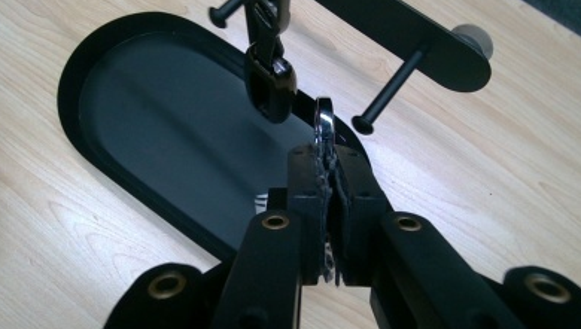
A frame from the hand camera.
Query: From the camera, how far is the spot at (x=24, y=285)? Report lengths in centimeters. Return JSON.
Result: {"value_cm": 27.3}
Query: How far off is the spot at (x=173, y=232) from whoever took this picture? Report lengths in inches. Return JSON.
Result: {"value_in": 11.2}
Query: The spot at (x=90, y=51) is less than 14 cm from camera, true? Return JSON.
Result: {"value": false}
